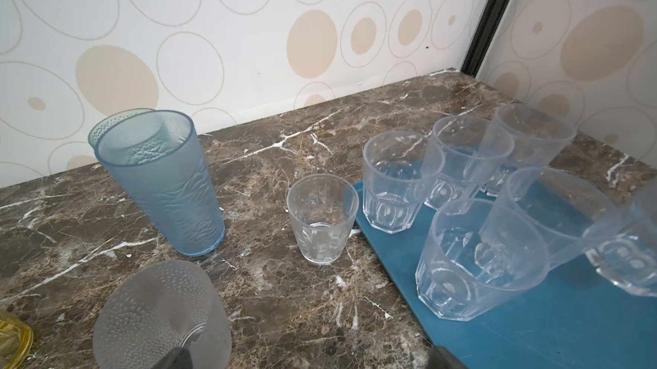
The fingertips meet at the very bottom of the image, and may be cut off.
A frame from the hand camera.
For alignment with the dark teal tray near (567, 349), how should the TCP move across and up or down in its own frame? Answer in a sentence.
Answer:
Move 0.241 meters right and 0.118 meters down.
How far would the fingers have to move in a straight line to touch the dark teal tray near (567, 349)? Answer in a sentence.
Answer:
It's 0.284 meters.
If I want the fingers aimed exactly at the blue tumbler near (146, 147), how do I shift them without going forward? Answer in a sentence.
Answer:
Shift it 0.164 meters left and 0.032 meters up.
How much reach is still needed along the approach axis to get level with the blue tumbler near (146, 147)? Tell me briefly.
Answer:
Roughly 0.198 meters ahead of the tips.
